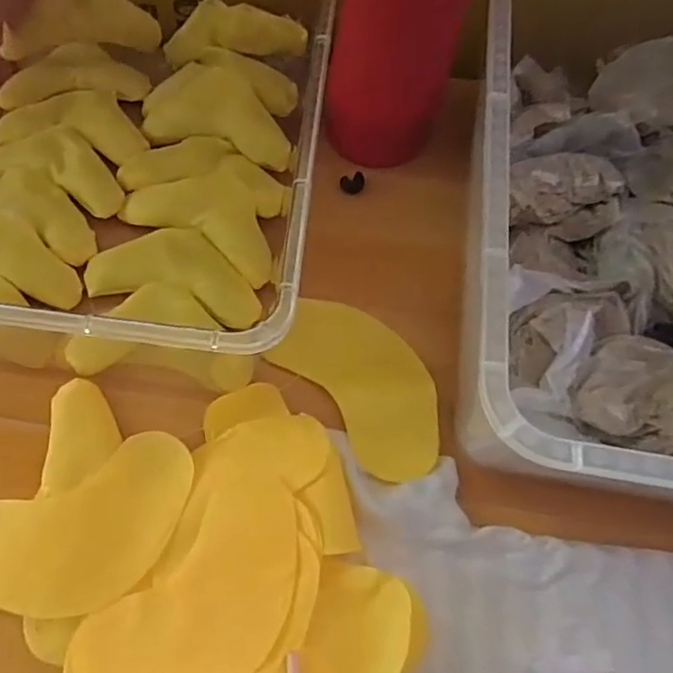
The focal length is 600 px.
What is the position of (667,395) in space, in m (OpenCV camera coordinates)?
(0.143, 0.025, 0.289)

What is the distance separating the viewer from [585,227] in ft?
1.104

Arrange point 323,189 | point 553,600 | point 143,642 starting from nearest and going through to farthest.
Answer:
point 143,642
point 553,600
point 323,189

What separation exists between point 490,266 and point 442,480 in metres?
0.137

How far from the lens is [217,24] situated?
38.3 centimetres

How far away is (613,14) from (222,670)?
704 mm

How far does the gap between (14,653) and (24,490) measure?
7.4cm

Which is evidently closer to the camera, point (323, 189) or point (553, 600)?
point (553, 600)

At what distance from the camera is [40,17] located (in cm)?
36.6

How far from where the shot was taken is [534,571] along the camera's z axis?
32.2 cm

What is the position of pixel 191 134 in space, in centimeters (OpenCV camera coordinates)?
(-9.9, -13.7, 38.9)

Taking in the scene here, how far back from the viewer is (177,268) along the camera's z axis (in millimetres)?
346

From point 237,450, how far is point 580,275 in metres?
0.201

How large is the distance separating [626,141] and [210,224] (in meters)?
0.235

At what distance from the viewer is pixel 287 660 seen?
28.1 centimetres

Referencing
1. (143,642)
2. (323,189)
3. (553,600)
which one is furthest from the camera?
(323,189)

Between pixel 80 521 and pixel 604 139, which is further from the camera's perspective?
pixel 604 139

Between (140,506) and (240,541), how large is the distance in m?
0.055

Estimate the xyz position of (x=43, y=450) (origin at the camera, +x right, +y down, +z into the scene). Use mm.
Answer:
(-160, 62, 316)

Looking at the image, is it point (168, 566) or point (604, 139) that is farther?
point (604, 139)

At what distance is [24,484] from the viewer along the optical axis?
306 millimetres

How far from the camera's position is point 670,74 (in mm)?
345

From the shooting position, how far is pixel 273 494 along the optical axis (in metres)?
0.306
